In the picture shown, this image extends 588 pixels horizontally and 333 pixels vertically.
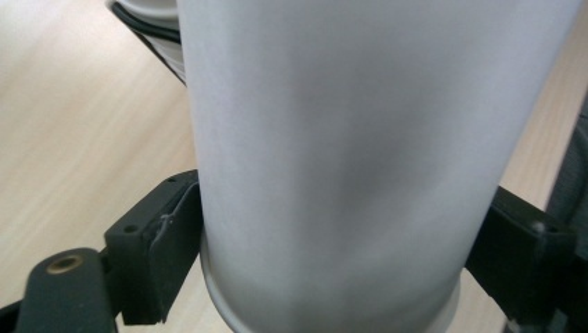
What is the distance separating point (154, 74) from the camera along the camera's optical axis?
296mm

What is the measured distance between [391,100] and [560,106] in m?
0.30

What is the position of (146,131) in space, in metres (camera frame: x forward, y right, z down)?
(0.275, -0.135, -0.032)

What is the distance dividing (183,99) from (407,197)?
272 mm

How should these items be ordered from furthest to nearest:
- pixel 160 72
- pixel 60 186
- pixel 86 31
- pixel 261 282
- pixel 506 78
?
pixel 86 31 → pixel 160 72 → pixel 60 186 → pixel 261 282 → pixel 506 78

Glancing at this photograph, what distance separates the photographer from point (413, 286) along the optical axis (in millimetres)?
62

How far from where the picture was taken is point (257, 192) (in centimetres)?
5.5

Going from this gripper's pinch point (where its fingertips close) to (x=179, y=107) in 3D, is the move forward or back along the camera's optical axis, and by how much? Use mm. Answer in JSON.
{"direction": "forward", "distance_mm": 169}

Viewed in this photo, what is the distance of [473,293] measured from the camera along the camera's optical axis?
21.3cm

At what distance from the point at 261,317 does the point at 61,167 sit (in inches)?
11.20

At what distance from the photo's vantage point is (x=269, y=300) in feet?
0.22

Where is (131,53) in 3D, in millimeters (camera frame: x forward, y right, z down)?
(307, -167, -116)

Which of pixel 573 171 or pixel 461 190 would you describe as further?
pixel 573 171

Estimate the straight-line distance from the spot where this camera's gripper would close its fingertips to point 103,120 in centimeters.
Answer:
26.0

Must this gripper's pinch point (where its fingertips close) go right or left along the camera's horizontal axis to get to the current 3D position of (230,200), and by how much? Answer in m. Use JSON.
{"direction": "left", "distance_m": 0.023}

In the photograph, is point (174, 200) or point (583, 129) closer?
point (174, 200)

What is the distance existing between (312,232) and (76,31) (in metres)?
0.39

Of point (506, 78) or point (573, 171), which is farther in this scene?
point (573, 171)

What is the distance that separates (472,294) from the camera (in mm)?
213

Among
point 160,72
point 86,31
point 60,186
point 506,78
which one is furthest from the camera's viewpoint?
point 86,31

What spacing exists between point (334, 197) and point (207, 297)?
8.37 inches

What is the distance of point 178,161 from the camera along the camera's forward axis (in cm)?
26.3

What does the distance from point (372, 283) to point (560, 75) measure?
32.0 centimetres

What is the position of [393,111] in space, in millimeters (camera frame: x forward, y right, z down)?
(44, 15, -8)

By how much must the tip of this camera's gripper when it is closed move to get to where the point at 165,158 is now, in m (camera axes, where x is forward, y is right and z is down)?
(0.152, -0.123, -0.013)

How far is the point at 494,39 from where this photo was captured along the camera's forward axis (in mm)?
41

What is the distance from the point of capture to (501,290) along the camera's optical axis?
2.62 inches
